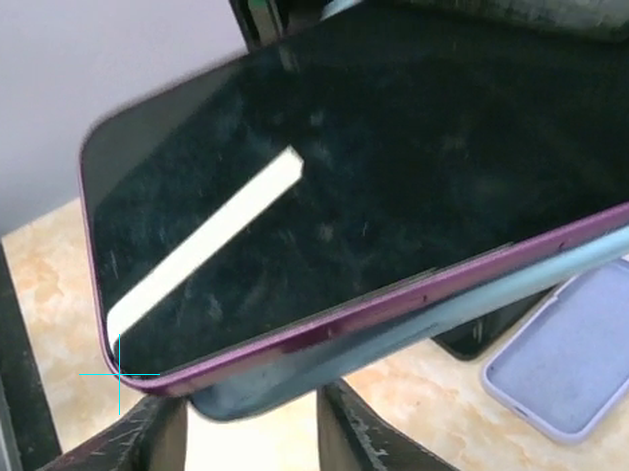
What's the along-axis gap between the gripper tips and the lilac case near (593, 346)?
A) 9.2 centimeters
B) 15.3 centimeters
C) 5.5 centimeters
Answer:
B
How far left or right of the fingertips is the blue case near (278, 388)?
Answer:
0.5 centimeters to the right
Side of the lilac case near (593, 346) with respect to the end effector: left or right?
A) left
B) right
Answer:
B
